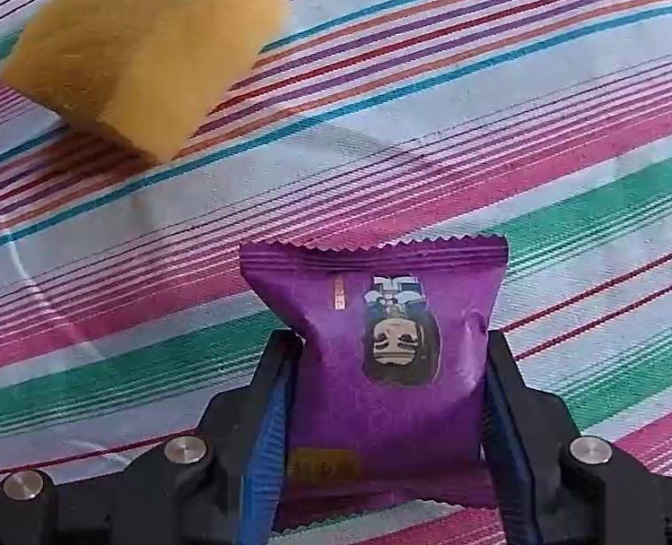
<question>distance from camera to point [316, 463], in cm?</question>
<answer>around 10.2cm</answer>
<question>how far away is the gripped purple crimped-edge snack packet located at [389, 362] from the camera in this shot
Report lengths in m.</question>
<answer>around 0.099m</answer>
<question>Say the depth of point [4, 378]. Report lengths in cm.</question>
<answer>around 14.8cm</answer>
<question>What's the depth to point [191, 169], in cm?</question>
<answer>around 15.3cm</answer>
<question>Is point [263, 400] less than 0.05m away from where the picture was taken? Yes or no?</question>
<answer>no</answer>
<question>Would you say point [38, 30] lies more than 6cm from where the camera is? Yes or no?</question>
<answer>yes</answer>
